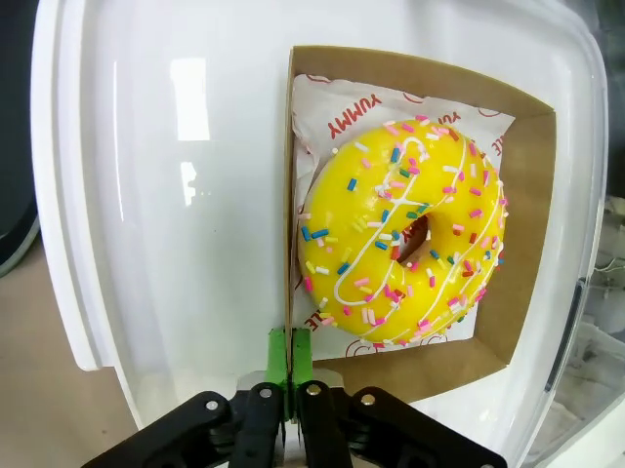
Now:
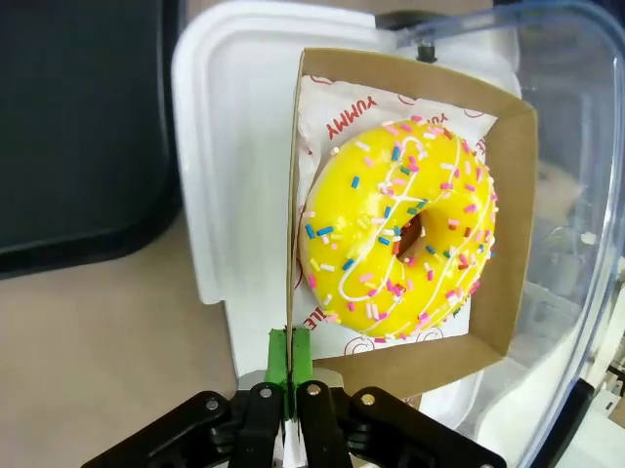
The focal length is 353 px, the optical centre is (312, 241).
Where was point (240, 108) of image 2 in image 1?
[142, 57]
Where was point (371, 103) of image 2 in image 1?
moved
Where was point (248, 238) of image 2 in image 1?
[158, 270]
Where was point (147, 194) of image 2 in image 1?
[20, 194]
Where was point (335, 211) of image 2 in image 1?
moved
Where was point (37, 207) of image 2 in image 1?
out of view
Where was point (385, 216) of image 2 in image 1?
moved
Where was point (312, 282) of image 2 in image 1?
moved
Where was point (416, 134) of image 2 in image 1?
moved
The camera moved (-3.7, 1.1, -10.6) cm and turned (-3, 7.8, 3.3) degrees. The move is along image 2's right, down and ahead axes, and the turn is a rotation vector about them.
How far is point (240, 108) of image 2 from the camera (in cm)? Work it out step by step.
Match in image 1: (142, 57)
Lens distortion: too large to triangulate
Estimated depth ≈ 20.0 cm
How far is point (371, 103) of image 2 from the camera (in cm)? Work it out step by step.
Match in image 1: it moved, so can't triangulate
Estimated depth ≈ 12.8 cm
